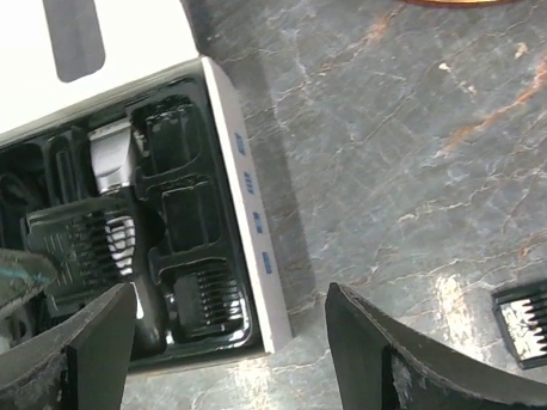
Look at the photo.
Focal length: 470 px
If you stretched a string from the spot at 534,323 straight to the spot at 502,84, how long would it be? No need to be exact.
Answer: about 16 centimetres
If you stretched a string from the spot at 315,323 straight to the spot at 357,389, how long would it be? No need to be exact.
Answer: about 24 centimetres
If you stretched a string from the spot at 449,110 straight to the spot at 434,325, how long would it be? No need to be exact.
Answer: about 15 centimetres
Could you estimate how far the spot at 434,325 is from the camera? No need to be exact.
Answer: about 32 centimetres
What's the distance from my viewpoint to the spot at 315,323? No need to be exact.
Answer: about 34 centimetres
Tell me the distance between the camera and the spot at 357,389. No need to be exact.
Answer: about 11 centimetres
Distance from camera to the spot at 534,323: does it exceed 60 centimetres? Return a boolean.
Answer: false
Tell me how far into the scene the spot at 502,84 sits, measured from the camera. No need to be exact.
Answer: about 33 centimetres
